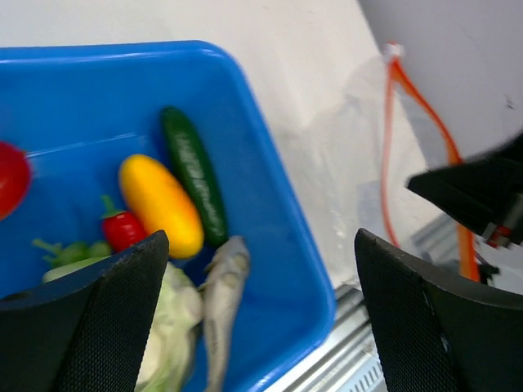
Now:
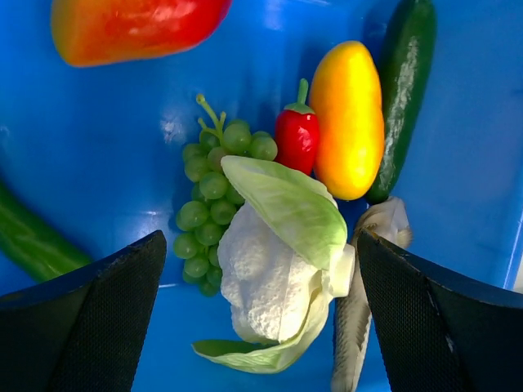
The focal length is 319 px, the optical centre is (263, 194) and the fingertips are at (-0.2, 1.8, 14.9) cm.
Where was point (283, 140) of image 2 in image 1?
[111, 239]
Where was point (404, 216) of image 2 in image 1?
[240, 246]
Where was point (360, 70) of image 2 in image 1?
[144, 170]
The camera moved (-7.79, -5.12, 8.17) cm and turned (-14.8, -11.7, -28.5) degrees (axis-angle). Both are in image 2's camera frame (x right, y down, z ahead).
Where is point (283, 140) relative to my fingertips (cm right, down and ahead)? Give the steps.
In image 1: (111, 239)
Lens distortion: small
With the camera's turn undone = (111, 239) rotated by (14.8, 11.7, 28.5) degrees = (197, 100)
Disparity in x = 197 − 283 = -86 px
Pixels from centre = 197 − 263 = -66 px
Depth = (focal length × move right − pixels from centre × move ahead) / disparity = (319 × (-7.79) − (-66) × 8.17) / (-86) = (-2485.01 − (-539.22)) / (-86) = -1945.79 / (-86) = 22.6 cm
Right of the camera = (x − centre x) × depth / focal length = (283 − 263) × 22.6 / 319 = 1.4 cm
Down from the camera = (y − centre y) × depth / focal length = (140 − 194) × 22.6 / 319 = -3.8 cm
Offset = (right, down, depth) − fingertips = (1.4, -3.8, 22.6) − (-0.2, 1.8, 14.9) = (1.6, -5.6, 7.7) cm
Would the fingertips close on that exact spot? no
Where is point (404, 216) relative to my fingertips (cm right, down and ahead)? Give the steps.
In image 1: (240, 246)
Lens distortion: small
With the camera's turn undone = (240, 246) rotated by (14.8, 11.7, 28.5) degrees = (301, 165)
Disparity in x = 301 − 404 = -103 px
Pixels from centre = 301 − 263 = 38 px
Depth = (focal length × move right − pixels from centre × move ahead) / disparity = (319 × (-7.79) − 38 × 8.17) / (-103) = (-2485.01 − 310.46) / (-103) = -2795.47 / (-103) = 27.1 cm
Right of the camera = (x − centre x) × depth / focal length = (404 − 263) × 27.1 / 319 = 12.0 cm
Down from the camera = (y − centre y) × depth / focal length = (216 − 194) × 27.1 / 319 = 1.9 cm
Offset = (right, down, depth) − fingertips = (12.0, 1.9, 27.1) − (-0.2, 1.8, 14.9) = (12.2, 0.1, 12.2) cm
Would the fingertips close on that exact spot? no
